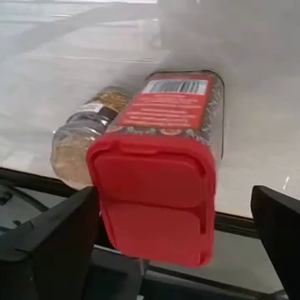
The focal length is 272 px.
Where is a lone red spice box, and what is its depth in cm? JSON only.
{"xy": [158, 180], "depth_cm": 9.6}
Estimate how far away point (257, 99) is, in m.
0.155
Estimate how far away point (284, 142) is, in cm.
16.6
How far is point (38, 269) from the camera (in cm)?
6.1
